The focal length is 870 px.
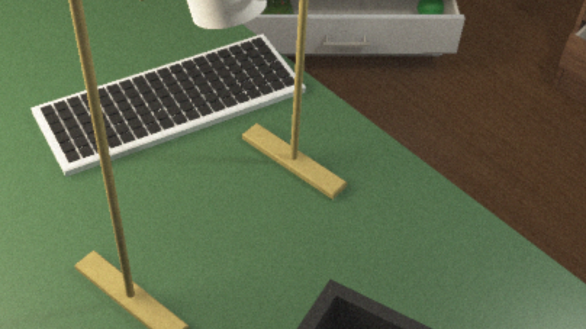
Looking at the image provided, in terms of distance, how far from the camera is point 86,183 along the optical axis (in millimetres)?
1139

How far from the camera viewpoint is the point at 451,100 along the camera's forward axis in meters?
2.200

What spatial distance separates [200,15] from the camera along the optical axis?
0.853 meters

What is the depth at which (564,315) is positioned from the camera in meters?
1.032

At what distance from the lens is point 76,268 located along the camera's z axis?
1044mm

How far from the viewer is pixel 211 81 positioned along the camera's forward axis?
1.255m

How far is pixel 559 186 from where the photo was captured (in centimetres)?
202.3

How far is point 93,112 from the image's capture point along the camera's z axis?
2.581 feet

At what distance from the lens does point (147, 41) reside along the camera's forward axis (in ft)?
4.360

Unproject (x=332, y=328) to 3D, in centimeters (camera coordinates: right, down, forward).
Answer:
(3.8, 15.5, 81.8)
